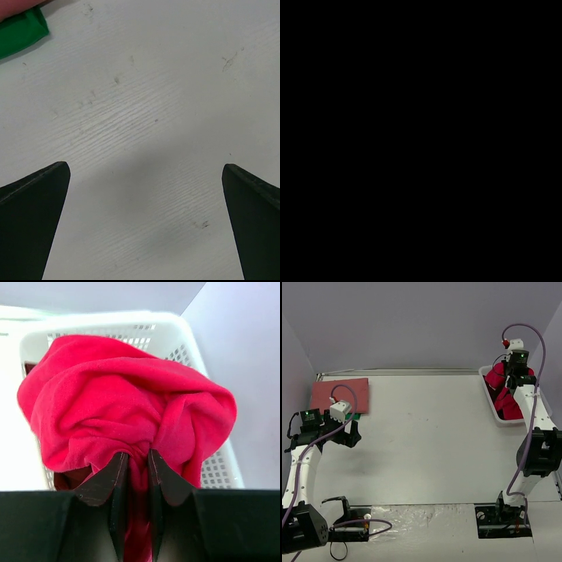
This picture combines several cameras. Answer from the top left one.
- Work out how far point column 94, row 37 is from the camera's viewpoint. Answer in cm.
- 30.0 cm
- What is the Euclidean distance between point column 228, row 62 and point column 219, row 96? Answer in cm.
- 4.0 cm
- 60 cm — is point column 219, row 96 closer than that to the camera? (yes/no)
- yes
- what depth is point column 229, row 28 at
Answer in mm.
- 301 mm
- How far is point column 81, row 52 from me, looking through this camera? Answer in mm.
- 299 mm
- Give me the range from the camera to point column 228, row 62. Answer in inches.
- 11.8 in
